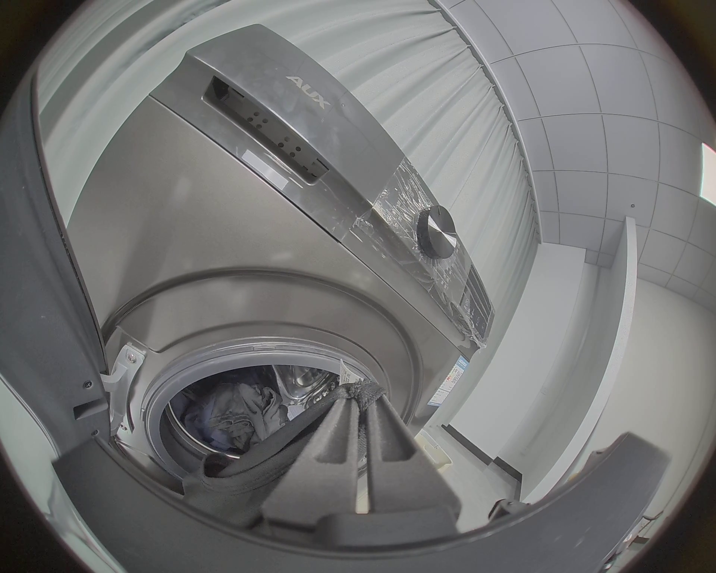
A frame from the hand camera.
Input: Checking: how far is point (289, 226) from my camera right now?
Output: That's 138 millimeters.
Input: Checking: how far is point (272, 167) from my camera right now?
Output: That's 119 millimeters.
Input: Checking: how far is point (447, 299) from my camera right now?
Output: That's 236 millimeters.
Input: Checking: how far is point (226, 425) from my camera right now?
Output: That's 268 millimeters.
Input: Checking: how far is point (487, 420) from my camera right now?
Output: That's 1620 millimeters.
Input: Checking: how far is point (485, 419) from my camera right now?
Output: That's 1651 millimeters.
